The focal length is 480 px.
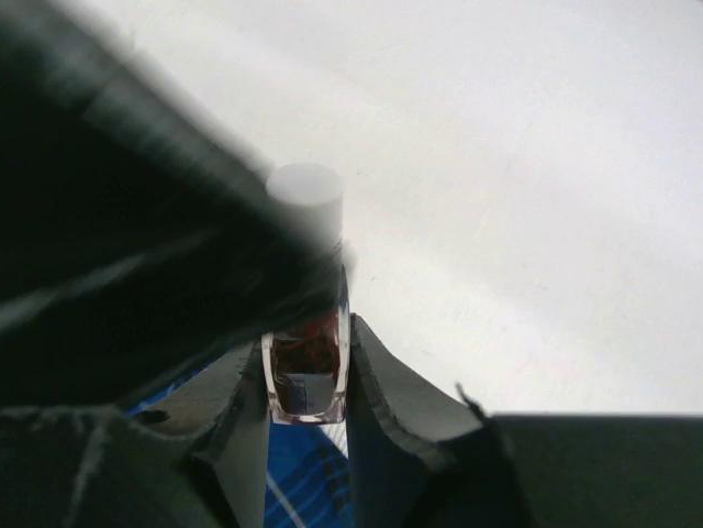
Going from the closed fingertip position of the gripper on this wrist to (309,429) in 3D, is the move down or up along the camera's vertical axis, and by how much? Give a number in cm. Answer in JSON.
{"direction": "down", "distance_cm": 8.3}

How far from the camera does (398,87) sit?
0.40 meters

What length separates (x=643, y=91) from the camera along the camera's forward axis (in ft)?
1.44

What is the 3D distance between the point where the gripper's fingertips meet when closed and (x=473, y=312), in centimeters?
24.0

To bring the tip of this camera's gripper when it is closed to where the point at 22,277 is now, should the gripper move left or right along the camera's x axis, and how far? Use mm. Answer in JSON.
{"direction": "left", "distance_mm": 28}

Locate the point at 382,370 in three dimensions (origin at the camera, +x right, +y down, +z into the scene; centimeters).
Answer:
(0.6, 2.2, 9.9)

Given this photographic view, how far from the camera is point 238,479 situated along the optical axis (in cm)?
7.2

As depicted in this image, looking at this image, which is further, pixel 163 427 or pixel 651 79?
pixel 651 79

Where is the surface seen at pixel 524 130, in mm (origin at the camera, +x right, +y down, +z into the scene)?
(145, -112, 411)

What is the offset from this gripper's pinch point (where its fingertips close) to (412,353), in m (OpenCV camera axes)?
(0.057, 0.046, 0.200)

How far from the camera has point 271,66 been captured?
0.39 m

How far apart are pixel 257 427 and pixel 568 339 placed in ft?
1.09

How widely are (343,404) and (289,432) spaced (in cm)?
18.3

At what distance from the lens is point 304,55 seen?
398mm

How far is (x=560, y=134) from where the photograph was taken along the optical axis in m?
0.41

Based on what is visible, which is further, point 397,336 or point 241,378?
point 397,336

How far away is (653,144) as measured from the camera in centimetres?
42.7

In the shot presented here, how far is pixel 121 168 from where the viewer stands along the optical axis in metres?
0.06

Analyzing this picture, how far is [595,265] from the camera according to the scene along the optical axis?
38.9cm

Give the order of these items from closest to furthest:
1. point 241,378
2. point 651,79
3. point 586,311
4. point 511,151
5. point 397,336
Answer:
point 241,378, point 397,336, point 586,311, point 511,151, point 651,79

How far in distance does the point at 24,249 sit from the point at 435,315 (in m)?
0.32

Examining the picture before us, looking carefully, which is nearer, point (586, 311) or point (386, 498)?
point (386, 498)

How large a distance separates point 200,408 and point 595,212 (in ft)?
1.31

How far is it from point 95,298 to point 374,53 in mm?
394

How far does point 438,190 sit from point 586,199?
0.12 metres

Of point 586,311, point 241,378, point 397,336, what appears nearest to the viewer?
point 241,378

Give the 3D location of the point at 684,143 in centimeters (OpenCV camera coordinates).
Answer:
(28.7, -10.4, 43.1)
